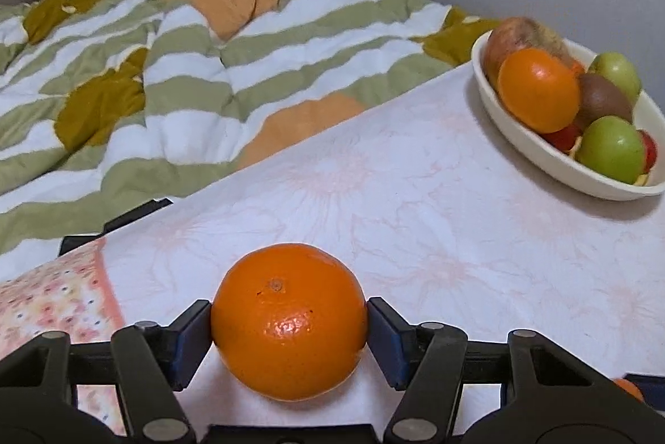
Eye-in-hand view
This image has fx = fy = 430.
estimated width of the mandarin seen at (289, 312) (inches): 2.1
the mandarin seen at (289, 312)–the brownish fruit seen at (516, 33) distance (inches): 10.3
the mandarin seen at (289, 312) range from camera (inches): 5.1
